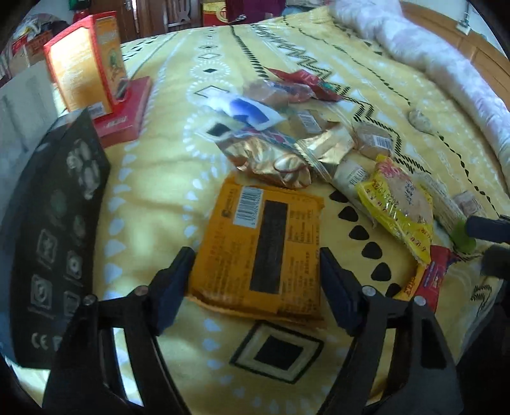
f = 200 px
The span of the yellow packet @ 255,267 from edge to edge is 7 cm.
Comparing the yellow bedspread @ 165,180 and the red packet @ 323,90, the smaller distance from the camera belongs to the yellow bedspread.
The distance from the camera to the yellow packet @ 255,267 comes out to 10 cm.
